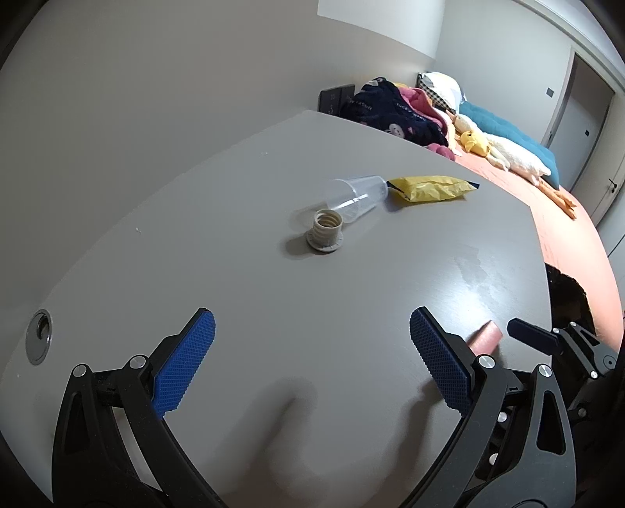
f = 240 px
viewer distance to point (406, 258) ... 21 cm
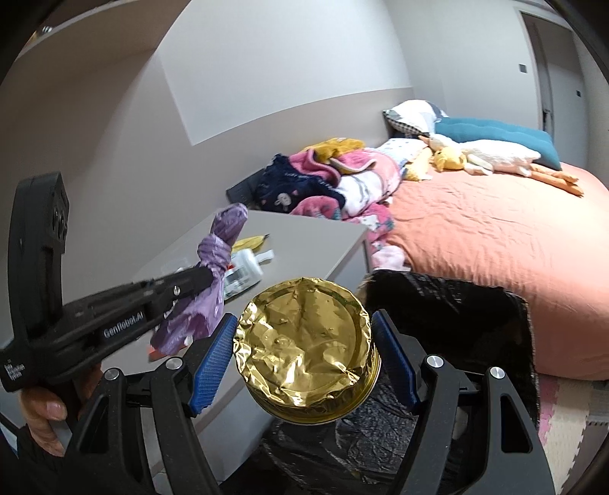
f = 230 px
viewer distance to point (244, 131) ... 70 cm
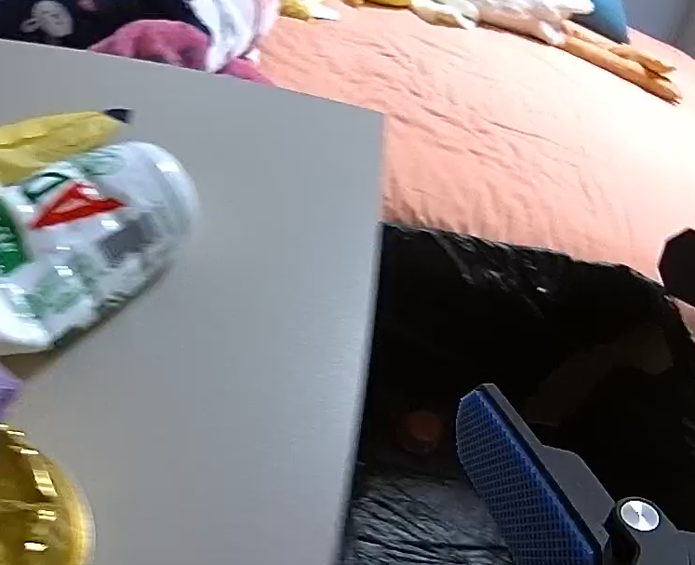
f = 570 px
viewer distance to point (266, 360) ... 24 cm
